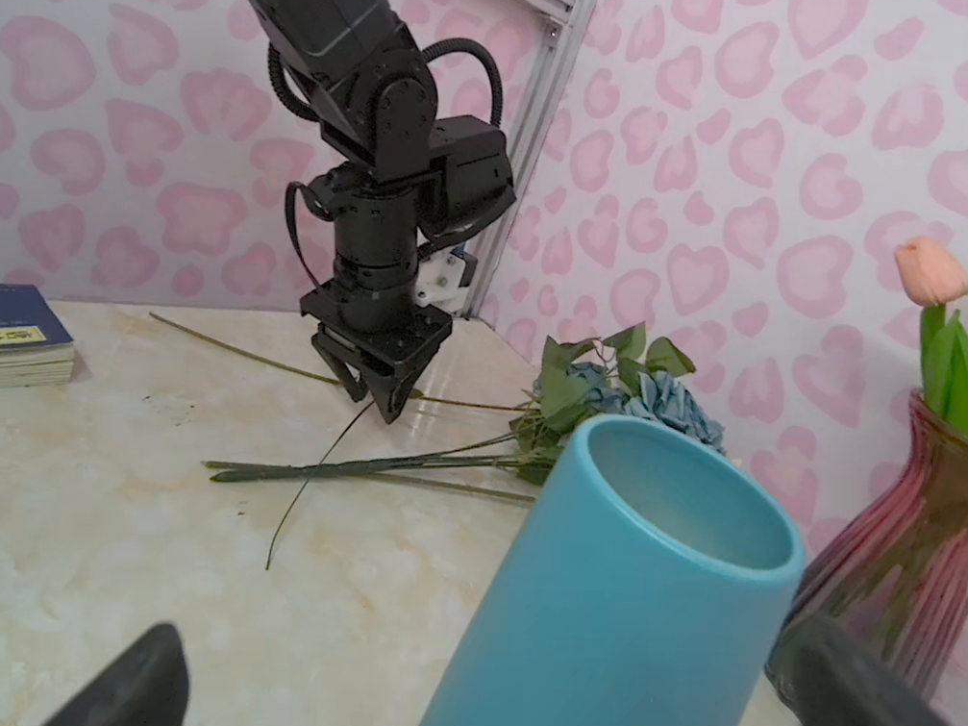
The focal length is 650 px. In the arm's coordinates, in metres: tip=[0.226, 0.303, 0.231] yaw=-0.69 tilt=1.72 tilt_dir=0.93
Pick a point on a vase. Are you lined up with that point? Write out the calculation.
Vase: pixel (599, 660)
Where the gripper would land, going straight down: below the image
Error right in the image ≈ 0.051 m
Error up in the image ≈ 0.060 m
Image right, in the arm's axes = (cos(yaw), sin(yaw)) = (cos(-0.69), sin(-0.69)) = (0.771, -0.637)
Image up, in the arm's axes = (-sin(yaw), cos(yaw)) = (0.637, 0.771)
Move = error right × image right + error up × image up = 0.051 × (0.771, -0.637) + 0.060 × (0.637, 0.771) = (0.078, 0.014) m
Goal = tip + move = (0.226, 0.303) + (0.078, 0.014) = (0.304, 0.317) m
Distance to move = √(0.078² + 0.014²) = 0.079 m
Lined up (within 0.02 m)? 0.079 ≥ 0.02, so no
